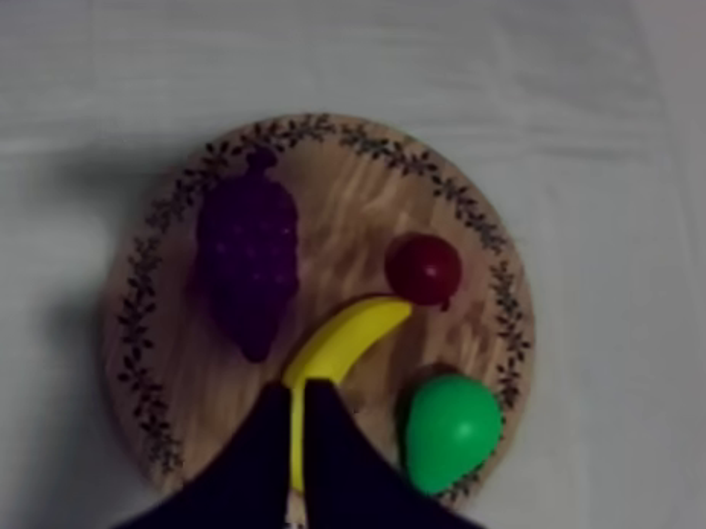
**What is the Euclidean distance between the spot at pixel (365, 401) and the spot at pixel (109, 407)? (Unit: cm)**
about 17.8 cm

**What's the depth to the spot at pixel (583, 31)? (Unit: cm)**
about 54.5 cm

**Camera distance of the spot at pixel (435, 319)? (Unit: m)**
about 0.441 m

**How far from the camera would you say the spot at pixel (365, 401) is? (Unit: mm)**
about 415 mm

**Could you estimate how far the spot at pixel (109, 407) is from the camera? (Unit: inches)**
about 14.0 in

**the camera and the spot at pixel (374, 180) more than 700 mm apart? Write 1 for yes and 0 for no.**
0

